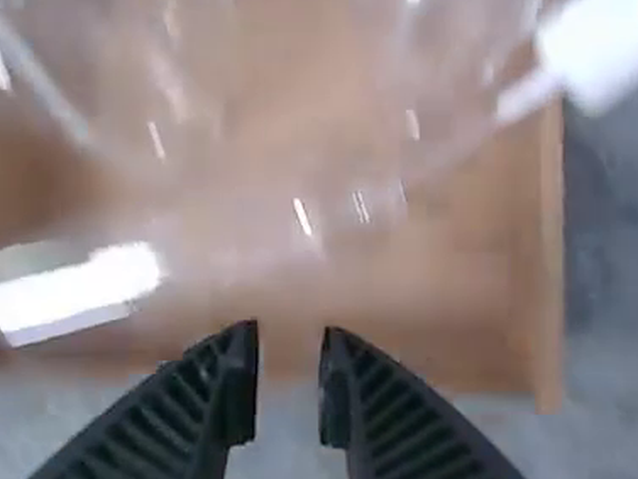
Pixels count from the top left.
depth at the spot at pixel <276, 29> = 25.2 cm
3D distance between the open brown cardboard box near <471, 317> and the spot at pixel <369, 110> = 7.2 cm
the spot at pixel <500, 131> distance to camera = 22.8 cm
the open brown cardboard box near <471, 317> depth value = 22.3 cm
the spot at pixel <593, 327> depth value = 21.3 cm
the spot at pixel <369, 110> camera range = 24.0 cm
